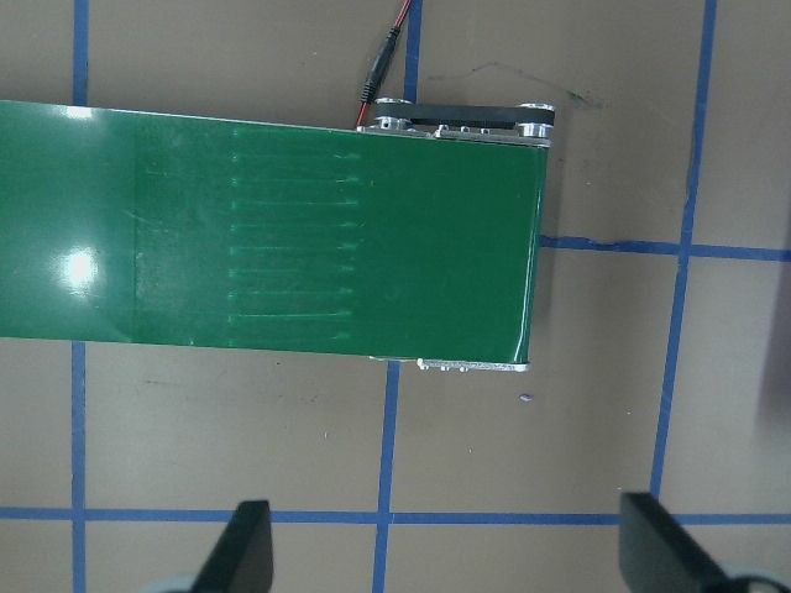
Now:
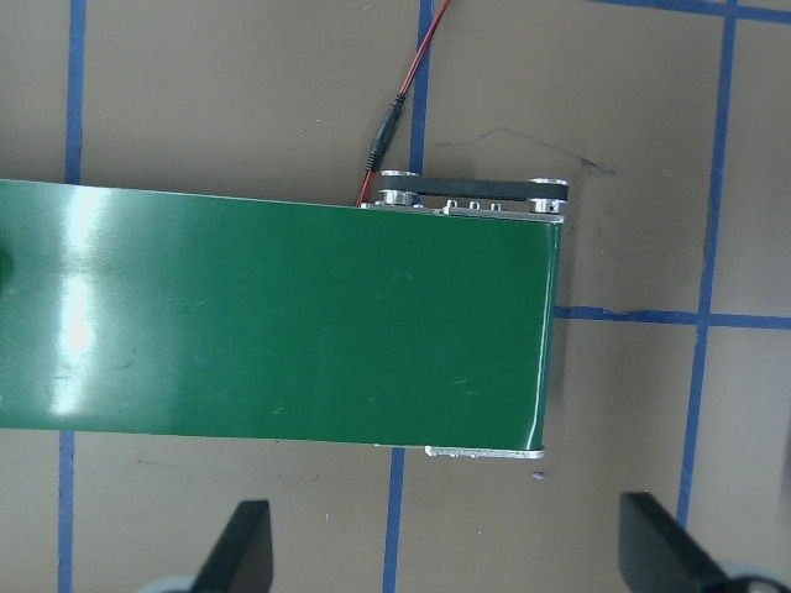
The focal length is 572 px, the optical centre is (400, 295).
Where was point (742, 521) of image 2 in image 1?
[719, 444]
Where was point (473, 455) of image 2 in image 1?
[463, 367]
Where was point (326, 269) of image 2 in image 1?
[324, 189]
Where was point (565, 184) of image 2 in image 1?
[551, 109]
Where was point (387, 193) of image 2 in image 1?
[382, 120]
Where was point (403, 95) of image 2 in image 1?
[398, 28]
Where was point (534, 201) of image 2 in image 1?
[522, 126]
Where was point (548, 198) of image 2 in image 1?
[535, 122]
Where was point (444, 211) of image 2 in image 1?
[436, 135]
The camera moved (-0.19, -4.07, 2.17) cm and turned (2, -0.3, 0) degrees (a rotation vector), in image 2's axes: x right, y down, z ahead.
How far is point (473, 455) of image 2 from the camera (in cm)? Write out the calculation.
Same point in image 1: (463, 367)
Lens distortion: small
Corrected for the turn = (463, 367) rotated by (-2, 0.3, 0) degrees = (466, 387)
Parallax in y = 387 − 455 = -68 px
Pixels from centre = 387 − 295 = 92 px
Depth = (focal length × move down − pixels from centre × move ahead) / parallax = (572 × (-4.07) − 92 × 2.17) / (-68) = (-2328.04 − 199.64) / (-68) = -2527.68 / (-68) = 37.2 cm
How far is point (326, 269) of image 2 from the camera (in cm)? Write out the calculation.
Same point in image 1: (324, 189)
Lens distortion: small
Corrected for the turn = (324, 189) rotated by (-2, 0.3, 0) degrees = (327, 210)
Parallax in y = 210 − 269 = -59 px
Pixels from centre = 210 − 295 = -85 px
Depth = (focal length × move down − pixels from centre × move ahead) / parallax = (572 × (-4.07) − (-85) × 2.17) / (-59) = (-2328.04 − (-184.45)) / (-59) = -2143.59 / (-59) = 36.3 cm
